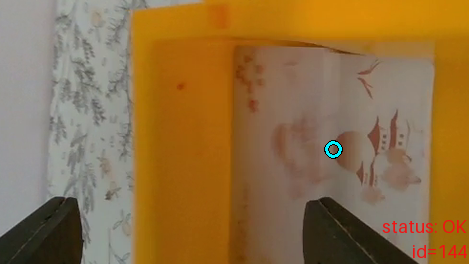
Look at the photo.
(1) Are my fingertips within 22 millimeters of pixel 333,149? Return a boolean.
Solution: false
